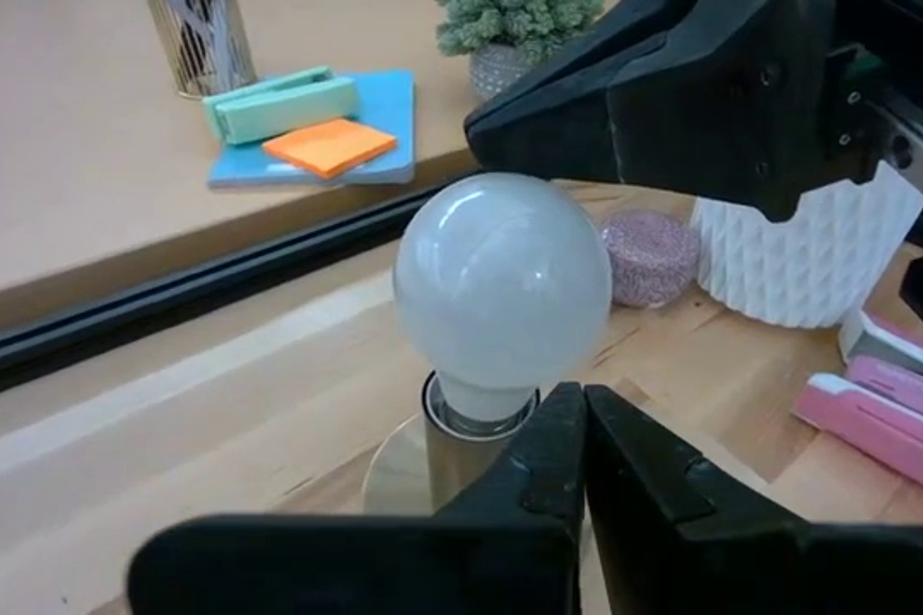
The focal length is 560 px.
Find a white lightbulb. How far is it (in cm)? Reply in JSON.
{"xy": [503, 270], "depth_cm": 12.3}
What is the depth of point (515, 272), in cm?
12.3
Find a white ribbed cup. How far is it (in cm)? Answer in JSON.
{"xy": [792, 272], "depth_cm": 31.0}
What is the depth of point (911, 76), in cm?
10.5
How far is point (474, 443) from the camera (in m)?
0.15
